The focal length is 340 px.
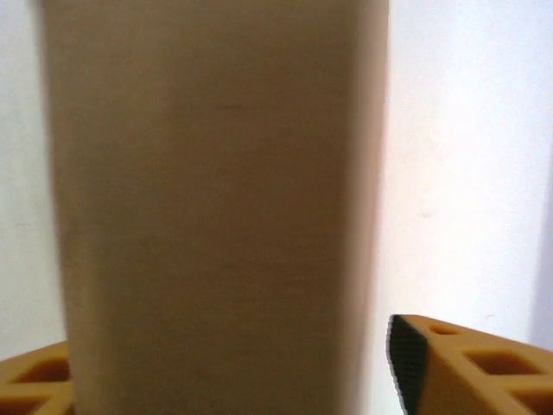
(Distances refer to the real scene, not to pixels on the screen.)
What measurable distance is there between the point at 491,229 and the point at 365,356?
16.7cm

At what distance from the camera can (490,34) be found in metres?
0.22

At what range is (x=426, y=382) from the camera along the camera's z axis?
0.08 m

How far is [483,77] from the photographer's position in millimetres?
227

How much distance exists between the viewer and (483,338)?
75 millimetres

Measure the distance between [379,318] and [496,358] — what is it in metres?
0.13

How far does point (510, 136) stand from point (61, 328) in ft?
1.05

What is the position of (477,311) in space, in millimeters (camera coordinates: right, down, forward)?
(175, 92, 294)

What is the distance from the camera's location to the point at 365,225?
0.578 ft

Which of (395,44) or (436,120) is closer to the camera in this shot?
(395,44)

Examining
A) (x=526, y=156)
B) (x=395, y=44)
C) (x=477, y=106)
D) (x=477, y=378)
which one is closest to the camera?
(x=477, y=378)

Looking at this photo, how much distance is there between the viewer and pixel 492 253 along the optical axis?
0.958 ft

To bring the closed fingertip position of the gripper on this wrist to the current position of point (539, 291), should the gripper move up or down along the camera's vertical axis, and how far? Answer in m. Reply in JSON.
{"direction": "down", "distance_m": 0.067}

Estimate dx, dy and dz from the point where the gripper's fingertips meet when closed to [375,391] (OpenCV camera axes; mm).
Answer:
(61, 81, 119)

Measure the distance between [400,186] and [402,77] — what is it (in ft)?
0.19

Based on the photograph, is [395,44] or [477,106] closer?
[395,44]

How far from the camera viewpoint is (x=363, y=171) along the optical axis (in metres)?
0.17

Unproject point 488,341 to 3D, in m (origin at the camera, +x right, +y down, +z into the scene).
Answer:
(0.047, 0.030, 0.074)

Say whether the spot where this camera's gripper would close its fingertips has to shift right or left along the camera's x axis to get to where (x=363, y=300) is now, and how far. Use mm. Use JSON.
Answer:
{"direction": "right", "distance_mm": 46}

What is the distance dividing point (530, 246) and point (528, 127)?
140 mm

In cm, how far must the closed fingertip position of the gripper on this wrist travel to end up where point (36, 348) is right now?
7.1

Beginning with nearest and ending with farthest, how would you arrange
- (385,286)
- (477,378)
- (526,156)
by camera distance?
(477,378), (385,286), (526,156)

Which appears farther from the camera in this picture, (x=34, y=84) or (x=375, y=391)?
(x=375, y=391)

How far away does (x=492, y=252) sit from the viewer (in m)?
0.29

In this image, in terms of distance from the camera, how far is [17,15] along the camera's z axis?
3.20 inches

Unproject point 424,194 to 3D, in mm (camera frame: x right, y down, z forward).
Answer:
(90, -8, 206)

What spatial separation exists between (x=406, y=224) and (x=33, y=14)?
18.9 centimetres
